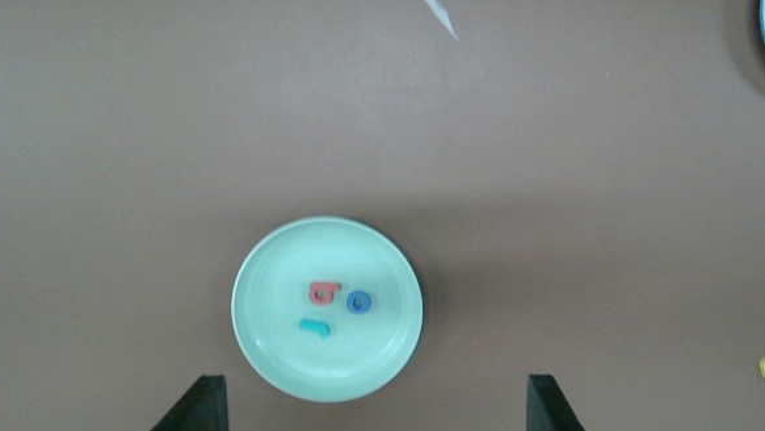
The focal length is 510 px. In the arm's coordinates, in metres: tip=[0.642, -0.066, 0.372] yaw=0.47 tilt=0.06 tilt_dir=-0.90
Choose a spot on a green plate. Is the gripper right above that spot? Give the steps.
Green plate: at (368, 354)
Going straight down, the gripper lands at: (396, 198)
Error right in the picture ≈ -0.035 m
Error up in the picture ≈ -0.167 m
Picture right, in the arm's axes = (cos(yaw), sin(yaw)) = (cos(0.47), sin(0.47)) = (0.892, 0.453)
Picture up, in the arm's axes = (-sin(yaw), cos(yaw)) = (-0.453, 0.892)
Move = error right * picture right + error up * picture up = -0.035 * (0.892, 0.453) + (-0.167) * (-0.453, 0.892) = (0.044, -0.165) m
Target = tip + move = (0.642, -0.066) + (0.044, -0.165) = (0.686, -0.231) m
Length of the move = sqrt(0.044^2 + (-0.165)^2) = 0.171 m
Lined up (within 0.02 m)? 0.171 >= 0.02, so no
